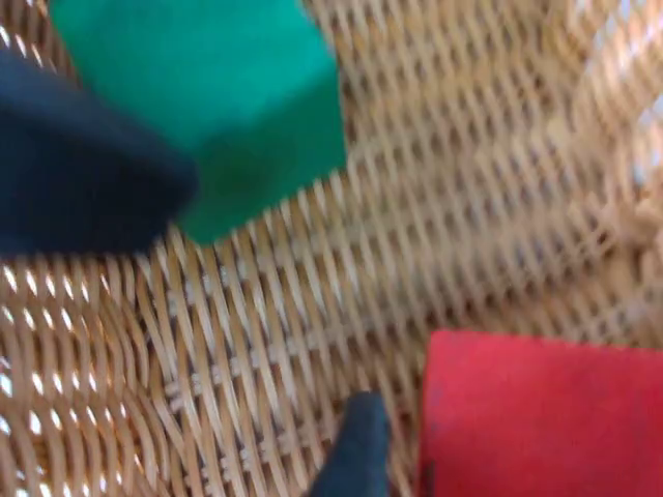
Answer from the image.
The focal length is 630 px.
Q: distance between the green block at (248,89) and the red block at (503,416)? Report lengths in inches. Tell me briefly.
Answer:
Around 3.2 in.
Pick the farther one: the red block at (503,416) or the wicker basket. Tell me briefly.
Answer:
The more distant is the wicker basket.
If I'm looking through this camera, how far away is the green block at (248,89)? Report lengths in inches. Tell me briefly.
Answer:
It's about 5.2 in away.
